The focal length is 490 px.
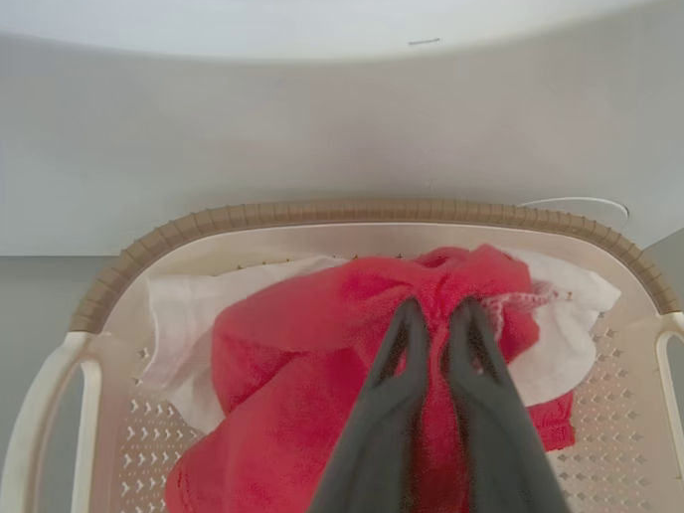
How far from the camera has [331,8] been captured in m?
0.154

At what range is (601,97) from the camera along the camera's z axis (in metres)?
0.167

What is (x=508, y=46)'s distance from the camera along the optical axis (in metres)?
0.148

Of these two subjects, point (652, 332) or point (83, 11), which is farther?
point (652, 332)

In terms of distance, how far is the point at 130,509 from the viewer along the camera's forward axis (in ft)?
0.848

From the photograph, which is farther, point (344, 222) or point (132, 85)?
point (344, 222)

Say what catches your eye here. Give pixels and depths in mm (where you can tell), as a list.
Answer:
- washing machine (298,133)
- basket (398,212): 243 mm
- red clothes (268,427)

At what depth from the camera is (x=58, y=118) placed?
19.4 cm

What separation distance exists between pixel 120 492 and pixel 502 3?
0.883 ft

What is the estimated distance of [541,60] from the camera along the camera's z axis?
0.152 meters

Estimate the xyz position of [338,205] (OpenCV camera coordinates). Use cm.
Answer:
(0.0, -2.5, 24.6)

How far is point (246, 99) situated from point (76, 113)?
62 mm

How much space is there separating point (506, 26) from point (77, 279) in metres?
0.335

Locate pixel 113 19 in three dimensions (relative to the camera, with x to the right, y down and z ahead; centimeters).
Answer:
(-6.9, -7.3, 15.9)

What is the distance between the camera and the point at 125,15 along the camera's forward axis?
158mm

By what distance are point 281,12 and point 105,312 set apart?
0.154 metres

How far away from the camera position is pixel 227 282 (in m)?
0.231
